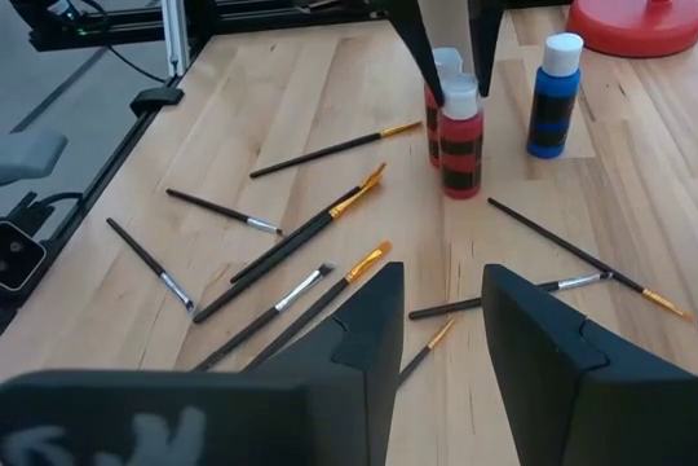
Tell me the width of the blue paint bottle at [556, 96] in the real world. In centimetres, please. Just about 3.2 cm.
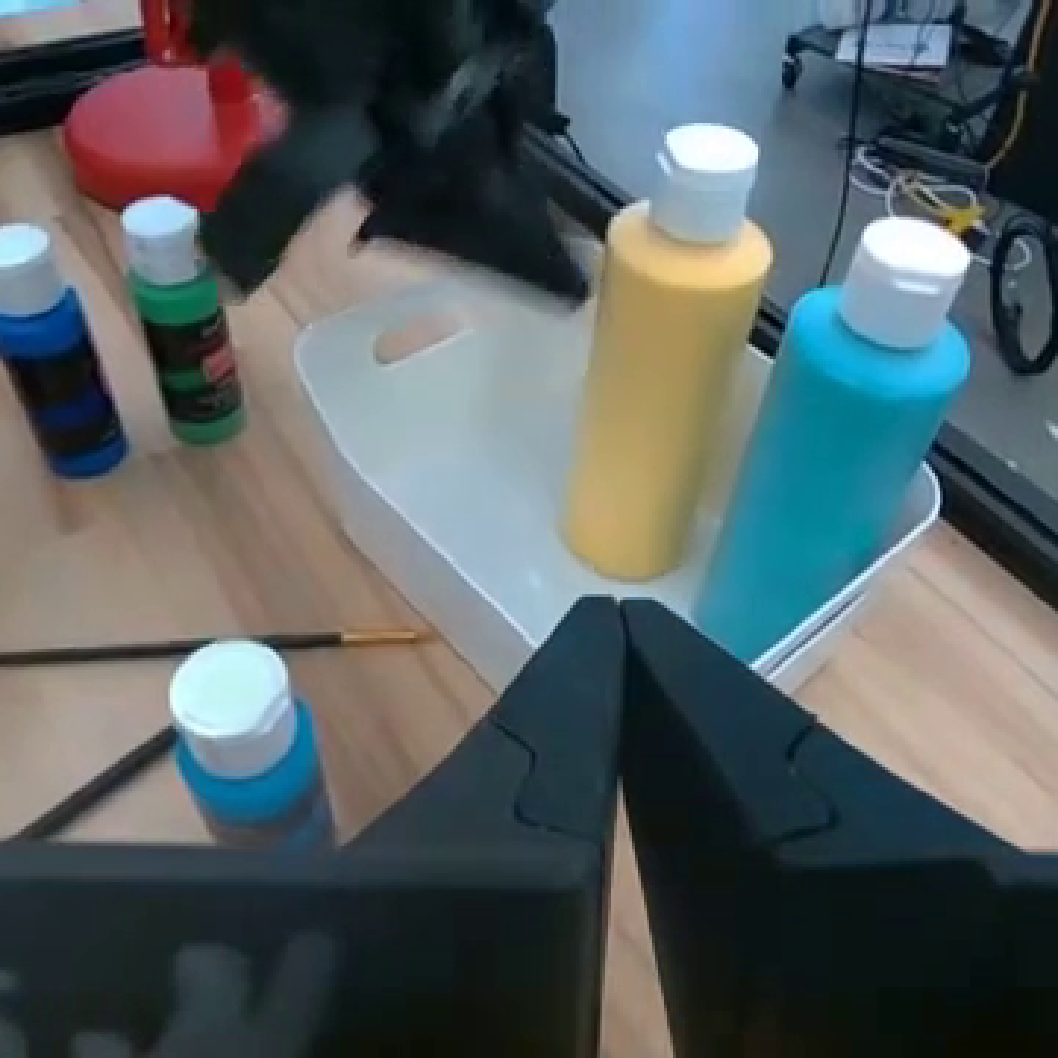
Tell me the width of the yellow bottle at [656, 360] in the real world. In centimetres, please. Just about 4.5 cm.
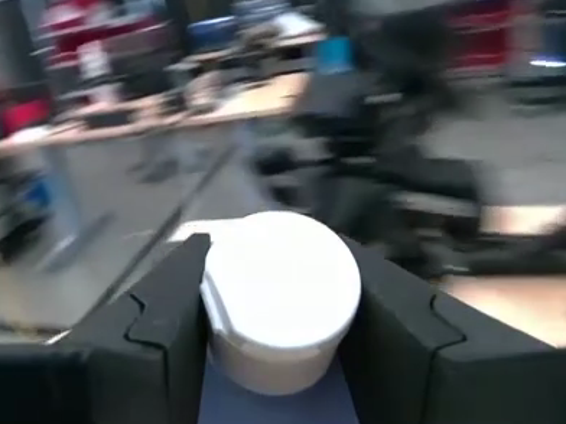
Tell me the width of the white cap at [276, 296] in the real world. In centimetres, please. Just about 2.7 cm.
